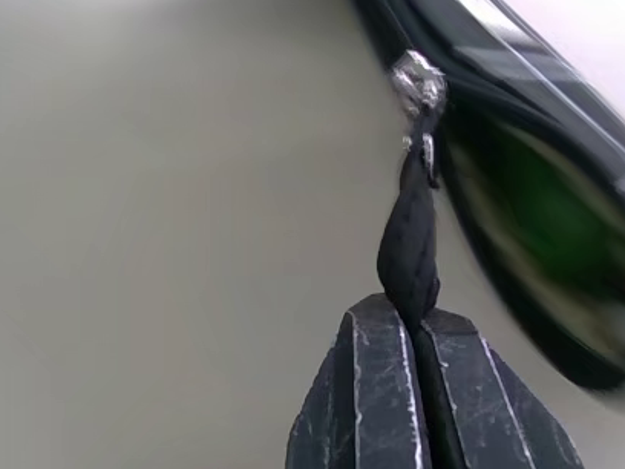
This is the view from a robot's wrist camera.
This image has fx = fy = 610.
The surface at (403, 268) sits 3.4in from the camera.
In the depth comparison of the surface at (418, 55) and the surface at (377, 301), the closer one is the surface at (377, 301).
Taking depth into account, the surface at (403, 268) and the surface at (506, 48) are 2.3in apart.
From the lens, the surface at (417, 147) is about 4.1in away.
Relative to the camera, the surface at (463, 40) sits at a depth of 4.7in.
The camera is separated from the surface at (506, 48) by 4.7in.
